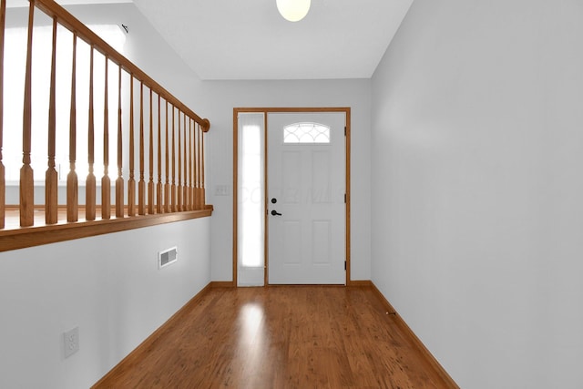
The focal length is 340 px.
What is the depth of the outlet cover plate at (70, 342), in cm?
156.3
